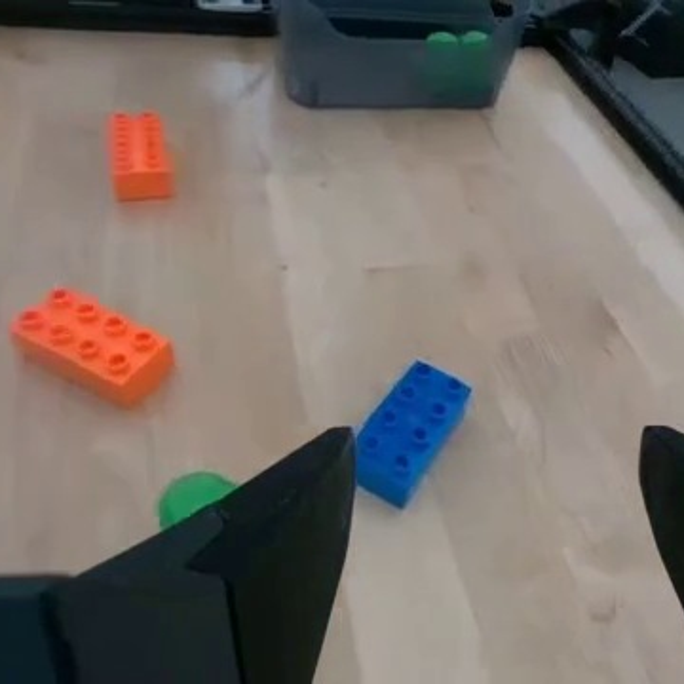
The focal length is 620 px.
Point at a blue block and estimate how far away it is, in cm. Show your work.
Location: (413, 428)
Edge pixels: (365, 489), (441, 371)
Span in pixels = sqrt((441 - 365)^2 + (489 - 371)^2) = 140 px
True span: about 6.4 cm
Depth = focal length * true span / span in pixels = 620 * 6.4 / 140 = 28.3 cm
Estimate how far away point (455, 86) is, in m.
0.480
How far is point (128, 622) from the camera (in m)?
0.043
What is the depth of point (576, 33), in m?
0.601
